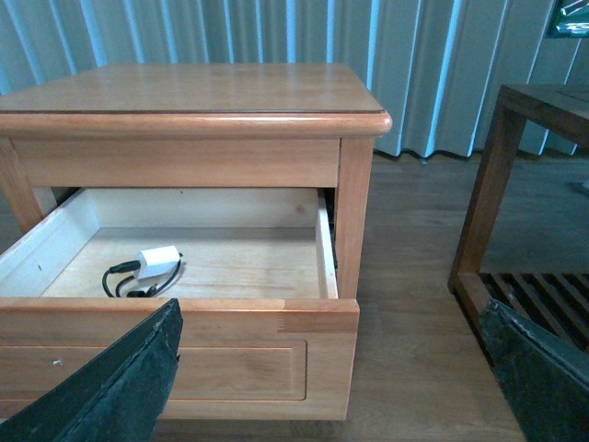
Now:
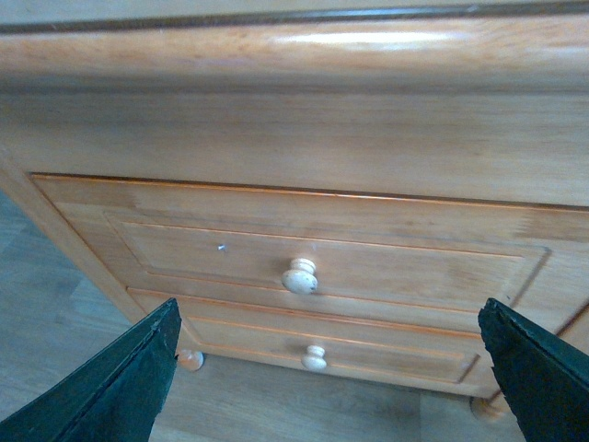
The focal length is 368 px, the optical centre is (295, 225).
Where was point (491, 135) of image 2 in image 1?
[257, 155]
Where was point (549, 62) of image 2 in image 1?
[261, 126]
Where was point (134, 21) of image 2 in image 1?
[118, 111]
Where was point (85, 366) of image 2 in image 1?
on the gripper
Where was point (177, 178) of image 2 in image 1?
[125, 183]
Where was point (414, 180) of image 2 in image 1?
[234, 177]
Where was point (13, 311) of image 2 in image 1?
out of view
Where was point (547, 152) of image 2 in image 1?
[278, 162]
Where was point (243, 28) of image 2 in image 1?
[162, 114]
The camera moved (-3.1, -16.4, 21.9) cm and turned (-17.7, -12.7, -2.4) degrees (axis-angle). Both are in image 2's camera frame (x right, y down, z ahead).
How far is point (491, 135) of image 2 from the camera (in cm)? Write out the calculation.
Same point in image 1: (257, 155)
Lens distortion: small
Corrected for the turn = (257, 155) rotated by (17.7, 12.7, 2.4) degrees = (346, 25)
Shift in x = 346 - 491 = -145 px
Pixels from centre = 346 - 295 = 51 px
Depth = (focal length * move right - pixels from centre * move ahead) / shift = (368 * (-3.1) - 51 * 21.9) / (-145) = (-1140.8 - 1116.9) / (-145) = -2257.7 / (-145) = 15.6 cm
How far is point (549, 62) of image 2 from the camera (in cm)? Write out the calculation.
Same point in image 1: (261, 126)
Lens distortion: small
Corrected for the turn = (261, 126) rotated by (17.7, 12.7, 2.4) degrees = (352, -13)
Shift in x = 352 - 549 = -197 px
Pixels from centre = 352 - 295 = 57 px
Depth = (focal length * move right - pixels from centre * move ahead) / shift = (368 * (-3.1) - 57 * 21.9) / (-197) = (-1140.8 - 1248.3) / (-197) = -2389.1 / (-197) = 12.1 cm
